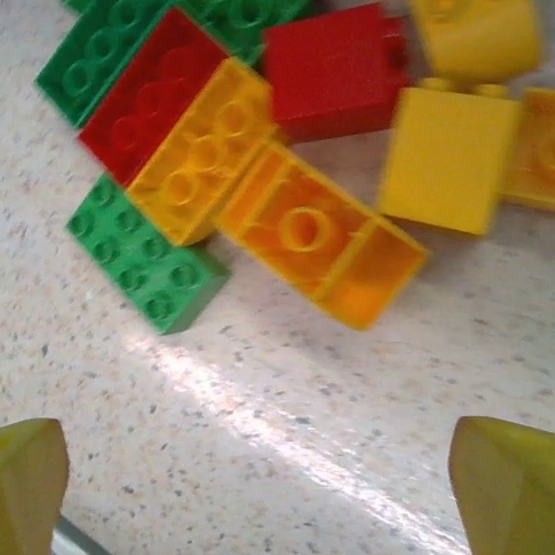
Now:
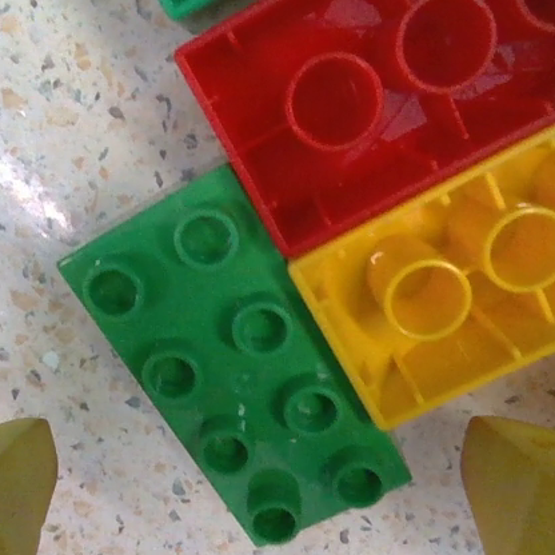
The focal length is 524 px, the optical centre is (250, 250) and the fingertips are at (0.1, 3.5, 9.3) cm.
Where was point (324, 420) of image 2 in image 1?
[162, 253]
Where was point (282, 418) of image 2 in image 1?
[149, 259]
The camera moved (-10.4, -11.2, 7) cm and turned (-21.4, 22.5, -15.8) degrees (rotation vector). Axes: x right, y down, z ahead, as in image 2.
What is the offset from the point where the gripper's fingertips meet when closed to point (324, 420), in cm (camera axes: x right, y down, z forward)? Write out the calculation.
Same point in image 1: (162, 253)
Lens distortion: small
With the camera's turn undone = (162, 253) rotated by (21.4, -22.5, 15.8) degrees = (-62, -35)
Disparity in y = -35 − 420 = -455 px
Pixels from centre = -35 − 250 = -285 px
Depth = (focal length × move down − pixels from centre × move ahead) ÷ disparity = (524 × (-11.2) − (-285) × 7) ÷ (-455) = (-5868.8 − (-1995)) ÷ (-455) = -3873.8 ÷ (-455) = 8.5 cm
Right of the camera = (x − centre x) × depth ÷ focal length = (324 − 250) × 8.5 ÷ 524 = 1.2 cm
Down from the camera = (y − centre y) × depth ÷ focal length = (420 − 250) × 8.5 ÷ 524 = 2.8 cm
Offset = (right, down, depth) − fingertips = (1.2, 2.8, 8.5) − (0.1, 3.5, 9.3) = (1.1, -0.7, -0.8) cm
Would the fingertips close on that exact spot? yes
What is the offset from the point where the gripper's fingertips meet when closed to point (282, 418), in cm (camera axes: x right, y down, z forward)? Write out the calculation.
Same point in image 1: (149, 259)
Lens distortion: small
With the camera's turn undone = (149, 259) rotated by (21.4, -22.5, 15.8) degrees = (-82, -34)
Disparity in y = -34 − 418 = -452 px
Pixels from centre = -34 − 250 = -284 px
Depth = (focal length × move down − pixels from centre × move ahead) ÷ disparity = (524 × (-11.2) − (-284) × 7) ÷ (-452) = (-5868.8 − (-1988)) ÷ (-452) = -3880.8 ÷ (-452) = 8.6 cm
Right of the camera = (x − centre x) × depth ÷ focal length = (282 − 250) × 8.6 ÷ 524 = 0.5 cm
Down from the camera = (y − centre y) × depth ÷ focal length = (418 − 250) × 8.6 ÷ 524 = 2.8 cm
Offset = (right, down, depth) − fingertips = (0.5, 2.8, 8.6) − (0.1, 3.5, 9.3) = (0.4, -0.7, -0.7) cm
Would the fingertips close on that exact spot? yes
